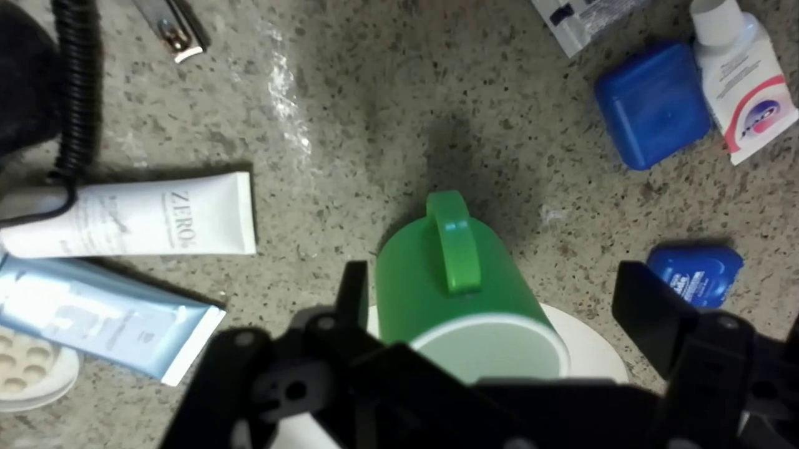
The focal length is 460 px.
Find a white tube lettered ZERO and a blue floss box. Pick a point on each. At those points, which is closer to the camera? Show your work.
White tube lettered ZERO: at (156, 219), depth ≈ 19.8 cm
Blue floss box: at (696, 271), depth ≈ 26.0 cm
Depths: 19.8 < 26.0
Closer to the camera: white tube lettered ZERO
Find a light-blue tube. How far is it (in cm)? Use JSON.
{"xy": [107, 318], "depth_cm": 22.4}
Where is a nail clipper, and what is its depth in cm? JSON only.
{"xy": [171, 31], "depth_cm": 17.0}
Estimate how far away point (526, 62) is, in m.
0.203
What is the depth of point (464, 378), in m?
0.179
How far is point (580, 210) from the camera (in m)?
0.249
